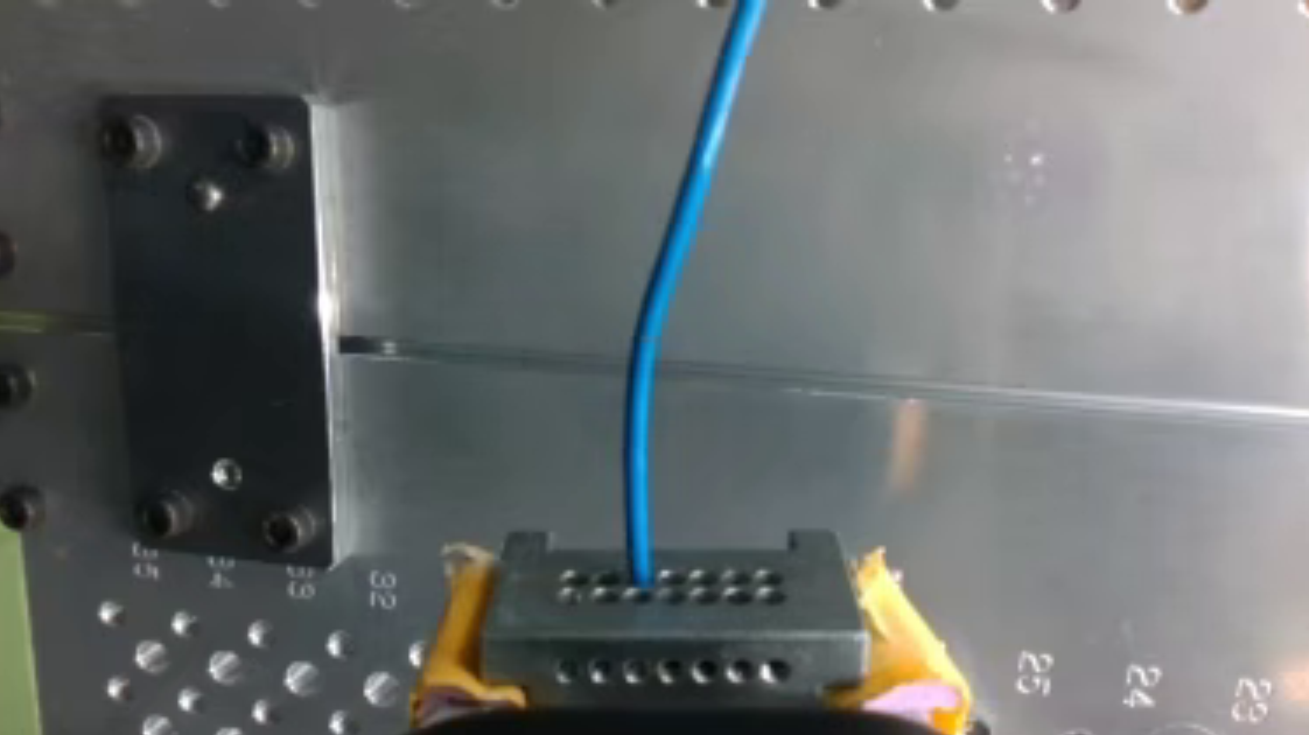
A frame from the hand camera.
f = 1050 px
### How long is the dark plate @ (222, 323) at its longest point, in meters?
It's about 0.097 m long.

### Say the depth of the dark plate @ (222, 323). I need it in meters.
Close to 0.225 m.

